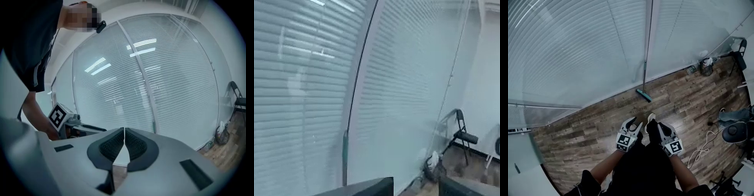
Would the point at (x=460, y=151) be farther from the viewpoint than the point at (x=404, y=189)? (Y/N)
Y
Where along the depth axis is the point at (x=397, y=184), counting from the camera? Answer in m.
1.01 m
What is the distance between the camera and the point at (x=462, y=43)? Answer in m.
1.25 m
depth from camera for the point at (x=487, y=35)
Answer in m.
1.77 m
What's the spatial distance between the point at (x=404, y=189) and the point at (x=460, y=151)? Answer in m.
1.57 m
